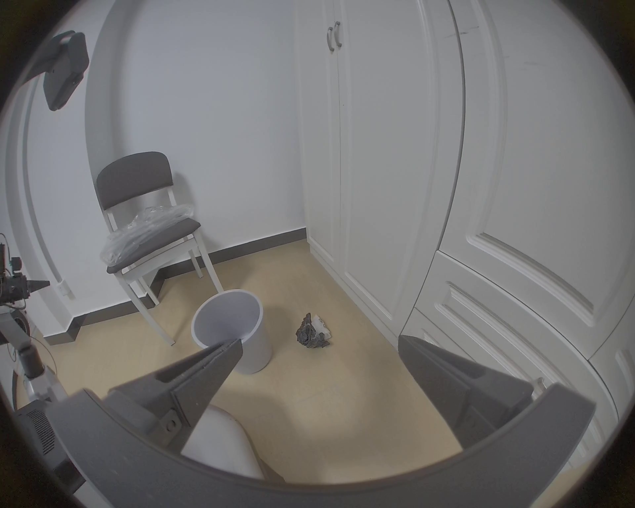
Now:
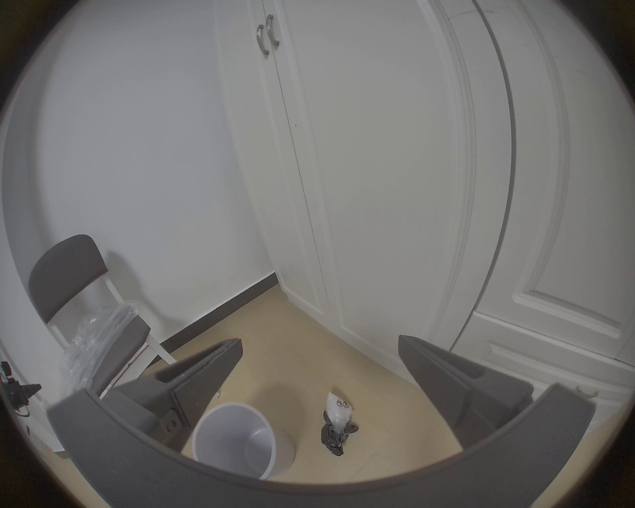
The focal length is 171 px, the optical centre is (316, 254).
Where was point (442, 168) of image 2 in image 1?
[419, 141]
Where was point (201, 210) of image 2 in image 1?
[261, 159]
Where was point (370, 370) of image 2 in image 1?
[356, 320]
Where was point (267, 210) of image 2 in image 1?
[313, 168]
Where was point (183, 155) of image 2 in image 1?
[256, 113]
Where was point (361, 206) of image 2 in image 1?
[374, 166]
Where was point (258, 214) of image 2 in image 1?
[305, 171]
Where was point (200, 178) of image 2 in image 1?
[266, 133]
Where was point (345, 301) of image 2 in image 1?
[352, 246]
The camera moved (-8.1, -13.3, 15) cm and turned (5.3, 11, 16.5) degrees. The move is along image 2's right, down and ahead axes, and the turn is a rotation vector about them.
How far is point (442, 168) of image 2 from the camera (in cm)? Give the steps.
In image 1: (419, 141)
Lens distortion: too large to triangulate
Depth ≈ 17.9 cm
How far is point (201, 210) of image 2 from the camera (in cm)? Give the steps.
In image 1: (261, 159)
Lens distortion: too large to triangulate
Depth ≈ 73.6 cm
